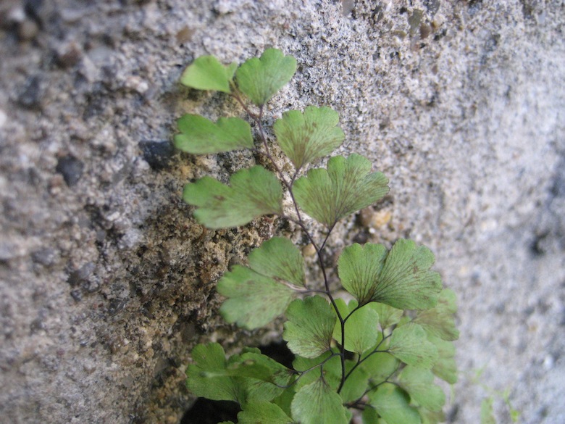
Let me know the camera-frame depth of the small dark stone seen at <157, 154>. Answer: 104mm
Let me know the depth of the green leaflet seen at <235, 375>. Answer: 106mm
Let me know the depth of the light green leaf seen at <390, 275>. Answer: 109mm
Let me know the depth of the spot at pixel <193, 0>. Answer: 100mm
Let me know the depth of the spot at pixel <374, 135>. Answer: 126mm
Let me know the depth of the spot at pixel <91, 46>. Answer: 95mm
